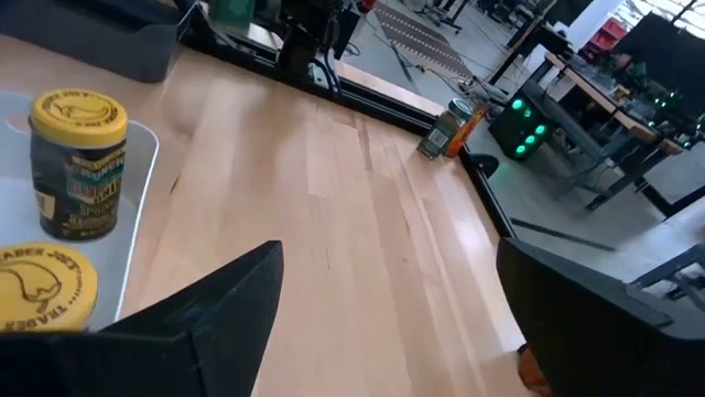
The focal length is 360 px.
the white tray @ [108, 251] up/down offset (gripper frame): down: 8.3 cm
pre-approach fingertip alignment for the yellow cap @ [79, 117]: left: 17.8 cm; up: 2.5 cm
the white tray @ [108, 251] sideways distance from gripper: left: 20.1 cm
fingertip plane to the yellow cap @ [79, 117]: 12.7 cm
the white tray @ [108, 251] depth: 27.9 cm
